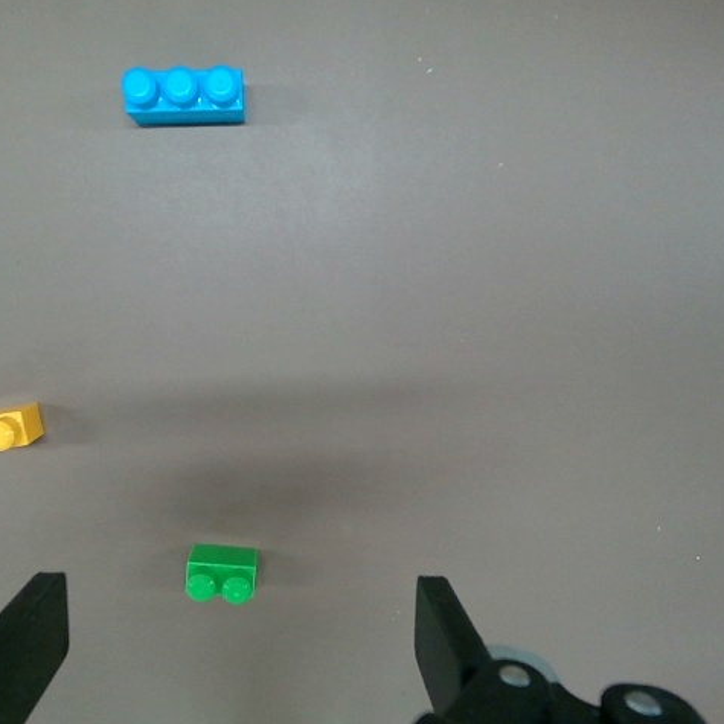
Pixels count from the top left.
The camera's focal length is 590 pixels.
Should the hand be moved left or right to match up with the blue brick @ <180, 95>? left
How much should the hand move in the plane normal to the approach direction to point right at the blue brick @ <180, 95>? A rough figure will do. 7 cm left and 25 cm up
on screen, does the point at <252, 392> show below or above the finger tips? above
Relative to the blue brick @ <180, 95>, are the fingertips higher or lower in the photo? lower
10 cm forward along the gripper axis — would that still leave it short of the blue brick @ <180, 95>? yes
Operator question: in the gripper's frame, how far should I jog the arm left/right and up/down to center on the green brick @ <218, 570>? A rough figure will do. 5 cm left and 16 cm down
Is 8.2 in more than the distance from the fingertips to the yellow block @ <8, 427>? no
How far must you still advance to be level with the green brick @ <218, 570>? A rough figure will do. 36 cm
